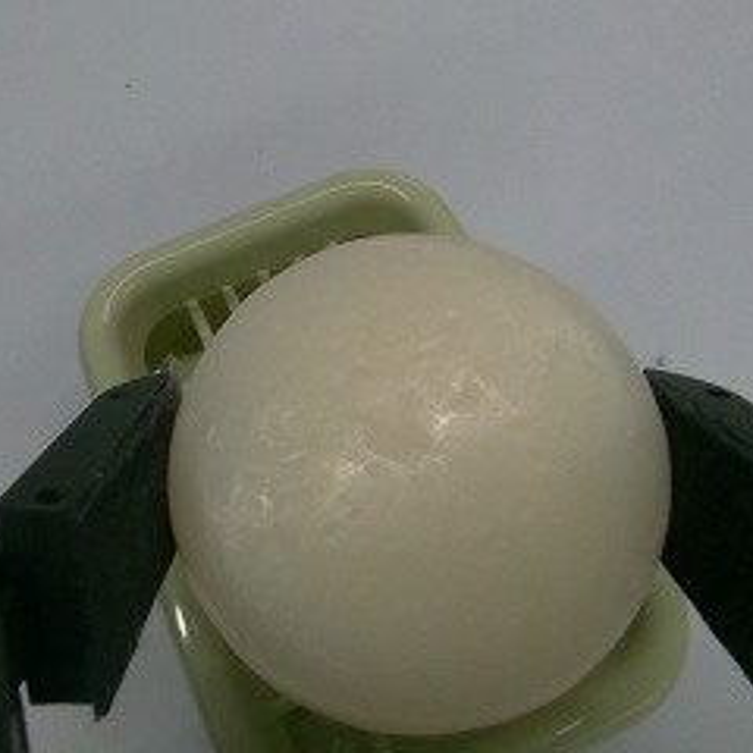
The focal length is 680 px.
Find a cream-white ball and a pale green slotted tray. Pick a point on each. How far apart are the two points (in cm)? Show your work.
Cream-white ball: pixel (421, 484), depth ~ 7.4 cm
Pale green slotted tray: pixel (145, 309), depth ~ 14.8 cm
Difference across the image ~ 5.7 cm
Depth difference = 14.8 - 7.4 = 7.4 cm
Total distance = sqrt(difference across the image**2 + depth difference**2) = sqrt(5.7**2 + 7.4**2) = 9.3 cm
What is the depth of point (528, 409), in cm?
7.7
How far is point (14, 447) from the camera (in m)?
0.166
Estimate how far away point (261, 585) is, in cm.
7.4
